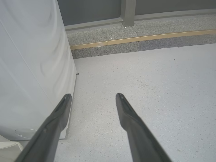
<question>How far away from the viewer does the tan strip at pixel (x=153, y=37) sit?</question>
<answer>It's about 87.3 cm away.</answer>
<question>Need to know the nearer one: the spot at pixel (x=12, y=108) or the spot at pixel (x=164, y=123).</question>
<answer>the spot at pixel (x=12, y=108)</answer>
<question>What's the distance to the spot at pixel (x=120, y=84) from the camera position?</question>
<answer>Approximately 66.8 cm.</answer>
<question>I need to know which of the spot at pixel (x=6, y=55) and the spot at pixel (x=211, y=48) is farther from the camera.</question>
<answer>It's the spot at pixel (x=211, y=48).</answer>
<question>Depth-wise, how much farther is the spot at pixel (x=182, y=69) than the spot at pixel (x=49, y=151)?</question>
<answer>Around 68.4 cm, I think.</answer>
